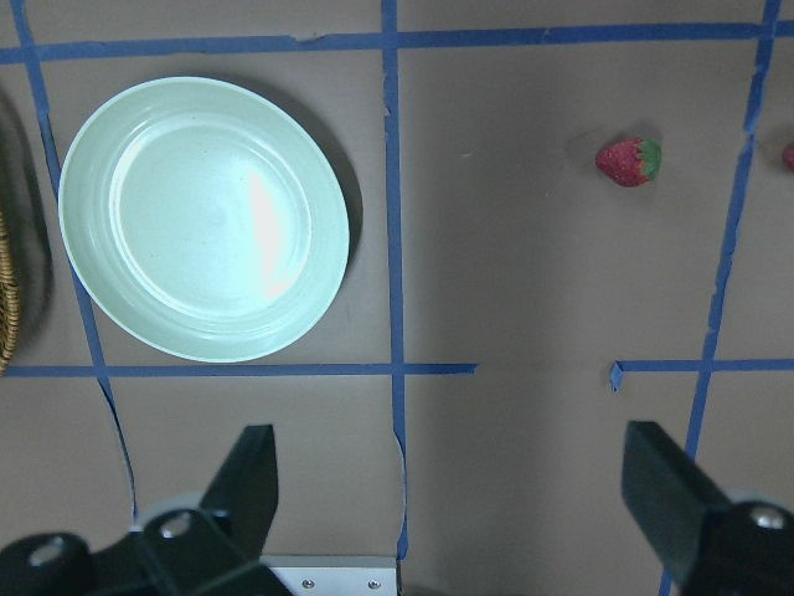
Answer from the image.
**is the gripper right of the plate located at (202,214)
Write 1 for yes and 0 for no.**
1

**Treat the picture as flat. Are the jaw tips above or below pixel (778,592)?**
above

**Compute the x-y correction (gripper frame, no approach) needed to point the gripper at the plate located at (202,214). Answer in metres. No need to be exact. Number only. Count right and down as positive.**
[-0.16, -0.04]

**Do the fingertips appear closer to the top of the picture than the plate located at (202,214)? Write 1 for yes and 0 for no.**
0

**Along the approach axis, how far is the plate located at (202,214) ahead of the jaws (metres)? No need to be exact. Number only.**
0.26

